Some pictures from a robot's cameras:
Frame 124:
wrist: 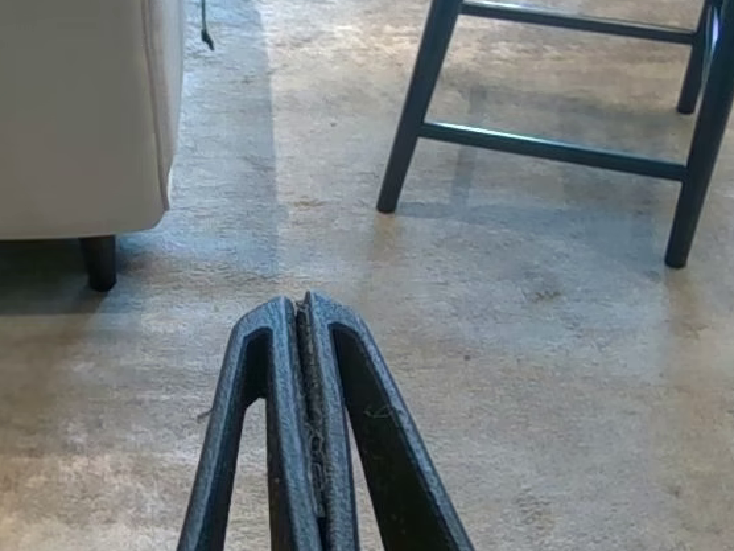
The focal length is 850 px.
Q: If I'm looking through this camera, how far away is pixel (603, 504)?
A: Around 87.9 cm.
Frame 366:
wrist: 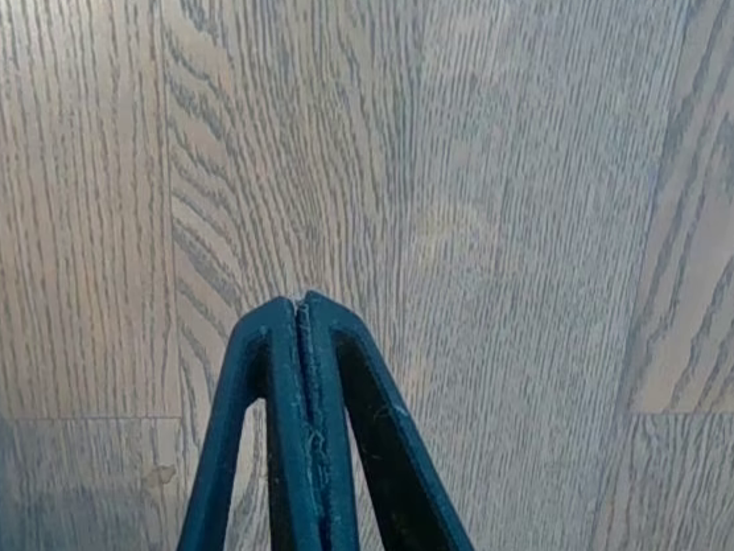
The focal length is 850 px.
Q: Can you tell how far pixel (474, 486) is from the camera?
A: Around 50.7 cm.
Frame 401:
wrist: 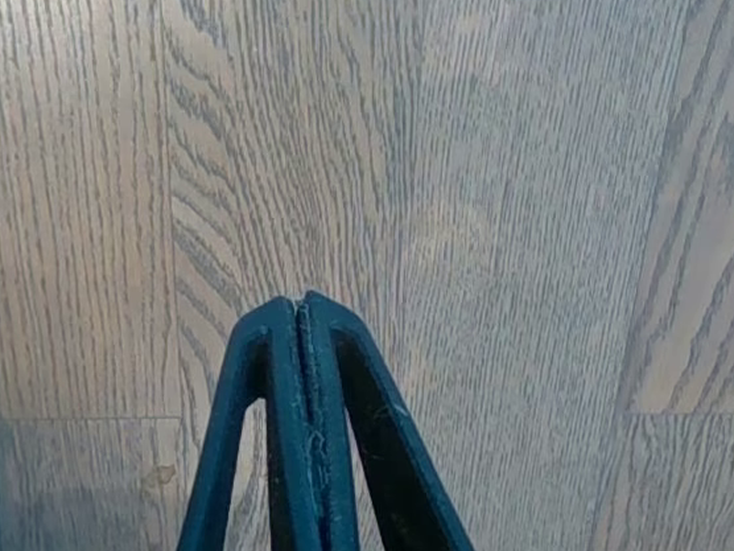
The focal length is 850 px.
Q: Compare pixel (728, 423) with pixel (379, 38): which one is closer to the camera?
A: Pixel (379, 38).
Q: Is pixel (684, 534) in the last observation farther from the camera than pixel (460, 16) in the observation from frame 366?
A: Yes.
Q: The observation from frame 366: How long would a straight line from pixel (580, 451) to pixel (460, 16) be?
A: Around 25.0 cm.
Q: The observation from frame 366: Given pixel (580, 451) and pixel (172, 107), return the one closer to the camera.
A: Pixel (172, 107).
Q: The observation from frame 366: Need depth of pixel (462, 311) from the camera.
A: Around 47.3 cm.
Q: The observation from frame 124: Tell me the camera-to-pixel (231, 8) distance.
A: Around 155.7 cm.
